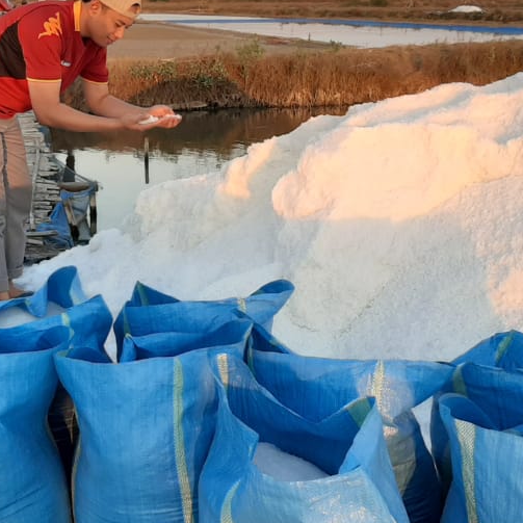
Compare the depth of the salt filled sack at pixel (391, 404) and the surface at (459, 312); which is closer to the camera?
salt filled sack at pixel (391, 404)
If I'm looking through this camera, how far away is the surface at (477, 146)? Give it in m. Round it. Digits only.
4.2
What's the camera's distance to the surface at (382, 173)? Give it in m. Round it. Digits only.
4.2
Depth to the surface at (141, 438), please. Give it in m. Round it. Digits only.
3.0
